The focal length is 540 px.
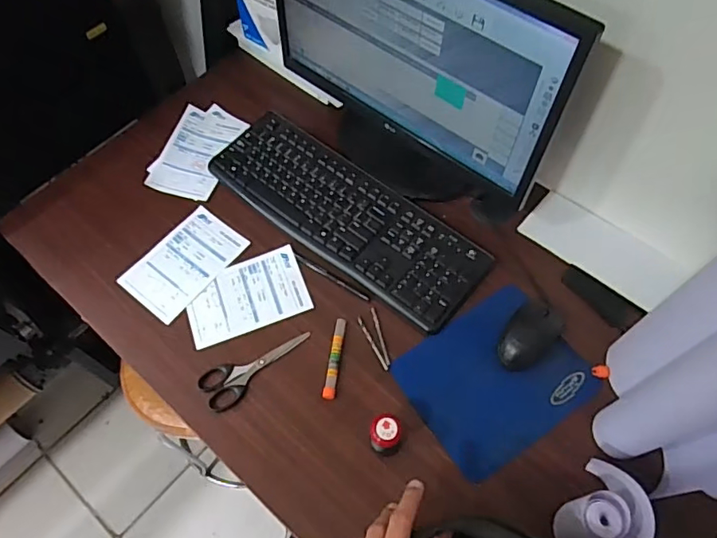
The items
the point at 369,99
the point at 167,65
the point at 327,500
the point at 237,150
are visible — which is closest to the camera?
the point at 327,500

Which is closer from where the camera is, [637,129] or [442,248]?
[637,129]

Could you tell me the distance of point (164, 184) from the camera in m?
0.833

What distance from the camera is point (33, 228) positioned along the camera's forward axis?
0.798 metres

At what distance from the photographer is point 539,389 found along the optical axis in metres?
0.674

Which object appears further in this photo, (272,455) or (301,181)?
(301,181)

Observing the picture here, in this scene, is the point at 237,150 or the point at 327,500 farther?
the point at 237,150

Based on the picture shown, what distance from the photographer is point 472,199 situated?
815 mm

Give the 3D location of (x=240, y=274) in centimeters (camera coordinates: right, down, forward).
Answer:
(-16.8, 0.8, 76.3)

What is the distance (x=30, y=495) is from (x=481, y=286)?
128.5 cm

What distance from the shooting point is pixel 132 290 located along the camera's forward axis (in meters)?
0.750

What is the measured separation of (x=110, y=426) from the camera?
141.6cm

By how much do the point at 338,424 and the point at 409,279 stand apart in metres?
0.213

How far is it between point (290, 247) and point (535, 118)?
37.0cm

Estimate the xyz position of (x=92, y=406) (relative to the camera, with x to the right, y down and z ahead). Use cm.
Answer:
(-70.6, 36.5, 142.7)

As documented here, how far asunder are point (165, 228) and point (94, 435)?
88.8cm

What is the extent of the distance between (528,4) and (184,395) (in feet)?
1.918

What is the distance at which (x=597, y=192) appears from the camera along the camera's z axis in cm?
75.6

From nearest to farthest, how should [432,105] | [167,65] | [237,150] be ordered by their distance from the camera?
[432,105] → [237,150] → [167,65]

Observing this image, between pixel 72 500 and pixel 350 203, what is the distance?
3.747 ft

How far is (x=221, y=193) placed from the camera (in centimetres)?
82.7

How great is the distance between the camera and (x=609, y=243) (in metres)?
0.768

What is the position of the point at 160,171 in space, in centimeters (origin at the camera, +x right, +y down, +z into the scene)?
(-31.3, -15.4, 84.9)
